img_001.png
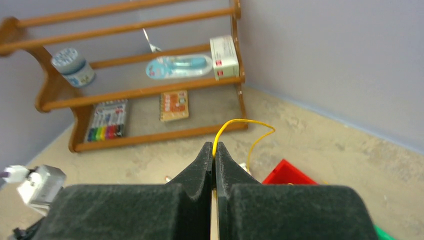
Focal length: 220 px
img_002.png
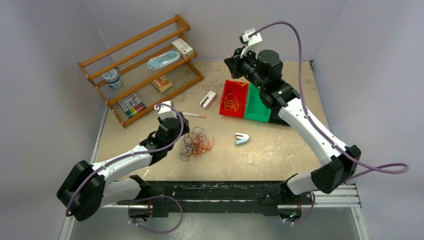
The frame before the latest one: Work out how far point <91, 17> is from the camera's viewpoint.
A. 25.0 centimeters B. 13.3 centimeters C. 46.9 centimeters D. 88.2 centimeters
C

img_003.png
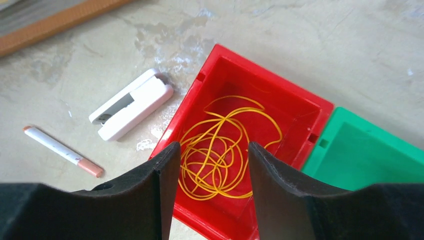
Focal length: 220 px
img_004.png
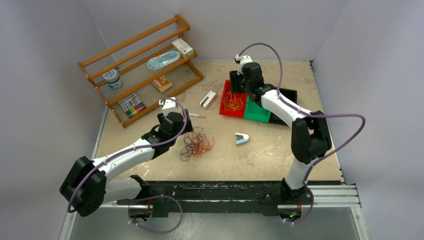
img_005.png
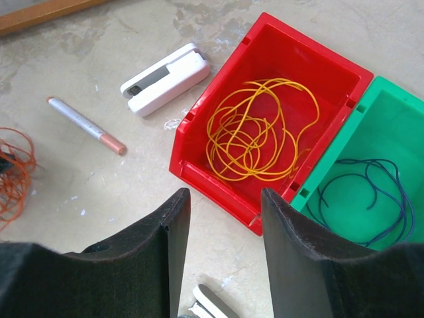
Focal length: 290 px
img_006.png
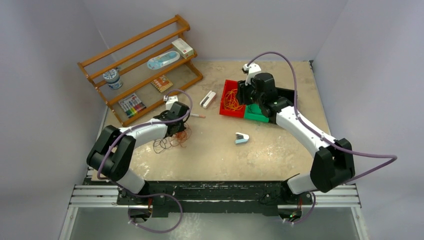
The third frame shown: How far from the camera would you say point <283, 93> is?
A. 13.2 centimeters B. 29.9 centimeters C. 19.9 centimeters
C

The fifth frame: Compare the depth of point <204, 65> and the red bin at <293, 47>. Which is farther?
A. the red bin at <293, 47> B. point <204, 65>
B

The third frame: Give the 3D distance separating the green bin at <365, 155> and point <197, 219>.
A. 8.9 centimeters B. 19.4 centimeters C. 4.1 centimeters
B

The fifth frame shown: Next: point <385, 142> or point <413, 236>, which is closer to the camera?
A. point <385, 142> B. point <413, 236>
B

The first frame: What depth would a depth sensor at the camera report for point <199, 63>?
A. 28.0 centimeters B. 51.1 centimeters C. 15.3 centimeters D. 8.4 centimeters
B

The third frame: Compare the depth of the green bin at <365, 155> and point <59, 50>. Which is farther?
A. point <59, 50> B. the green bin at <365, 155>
A

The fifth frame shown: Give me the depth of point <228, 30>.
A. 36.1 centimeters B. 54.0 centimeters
A

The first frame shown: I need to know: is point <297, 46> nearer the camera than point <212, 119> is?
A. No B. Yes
B

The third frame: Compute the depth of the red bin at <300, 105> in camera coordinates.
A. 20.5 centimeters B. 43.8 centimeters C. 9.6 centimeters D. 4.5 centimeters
A

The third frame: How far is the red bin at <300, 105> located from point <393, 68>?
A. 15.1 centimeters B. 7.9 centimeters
A

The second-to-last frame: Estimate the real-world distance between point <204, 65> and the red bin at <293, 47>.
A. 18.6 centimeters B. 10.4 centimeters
B

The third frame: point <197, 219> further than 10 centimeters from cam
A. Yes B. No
A

